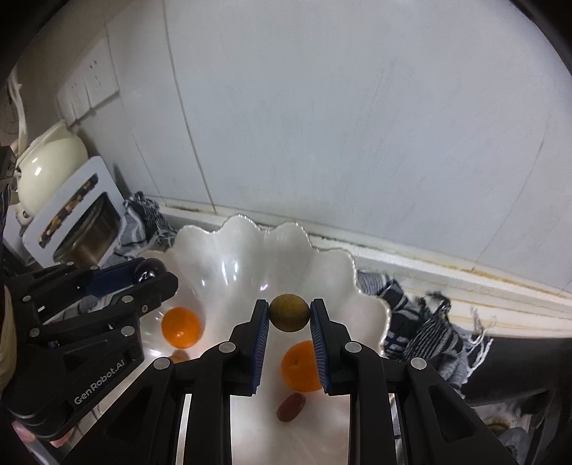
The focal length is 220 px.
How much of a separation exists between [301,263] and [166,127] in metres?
0.217

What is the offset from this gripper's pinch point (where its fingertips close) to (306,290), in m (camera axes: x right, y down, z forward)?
(0.017, 0.011, 0.099)

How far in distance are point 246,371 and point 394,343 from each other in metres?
0.180

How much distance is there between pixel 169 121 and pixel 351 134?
0.189m

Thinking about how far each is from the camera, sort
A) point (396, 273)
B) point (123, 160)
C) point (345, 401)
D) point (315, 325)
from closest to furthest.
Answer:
1. point (315, 325)
2. point (345, 401)
3. point (396, 273)
4. point (123, 160)

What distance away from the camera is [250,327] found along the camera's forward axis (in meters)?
0.093

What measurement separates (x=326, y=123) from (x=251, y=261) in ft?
0.528

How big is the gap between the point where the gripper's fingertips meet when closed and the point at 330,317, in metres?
0.098

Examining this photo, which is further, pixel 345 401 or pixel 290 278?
pixel 290 278

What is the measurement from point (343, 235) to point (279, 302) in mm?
146

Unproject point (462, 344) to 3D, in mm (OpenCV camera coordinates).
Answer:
(175, 100, 154)

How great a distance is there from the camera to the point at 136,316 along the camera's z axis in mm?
93

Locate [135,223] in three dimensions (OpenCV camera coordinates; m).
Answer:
(-0.239, -0.036, 0.281)

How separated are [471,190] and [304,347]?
7.94 inches

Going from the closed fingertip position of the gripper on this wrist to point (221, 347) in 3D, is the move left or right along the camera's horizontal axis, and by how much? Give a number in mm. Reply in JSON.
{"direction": "left", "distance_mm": 28}

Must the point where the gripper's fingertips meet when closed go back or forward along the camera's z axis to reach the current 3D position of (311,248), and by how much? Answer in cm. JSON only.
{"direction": "forward", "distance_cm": 9.3}

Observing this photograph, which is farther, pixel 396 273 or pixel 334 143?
pixel 396 273

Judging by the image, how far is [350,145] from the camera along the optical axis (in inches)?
6.27

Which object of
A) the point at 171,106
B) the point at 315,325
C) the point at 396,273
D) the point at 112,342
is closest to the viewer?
the point at 112,342

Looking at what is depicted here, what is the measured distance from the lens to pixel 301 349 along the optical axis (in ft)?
0.568

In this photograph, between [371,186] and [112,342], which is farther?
[371,186]

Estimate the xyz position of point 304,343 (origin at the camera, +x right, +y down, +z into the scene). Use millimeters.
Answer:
(13, 85, 179)

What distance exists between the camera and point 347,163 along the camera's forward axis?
0.569 feet

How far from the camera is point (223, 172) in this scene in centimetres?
22.6

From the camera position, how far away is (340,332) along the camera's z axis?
3.56 inches

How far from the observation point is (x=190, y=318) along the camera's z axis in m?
0.199

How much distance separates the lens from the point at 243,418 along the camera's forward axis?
0.161 meters
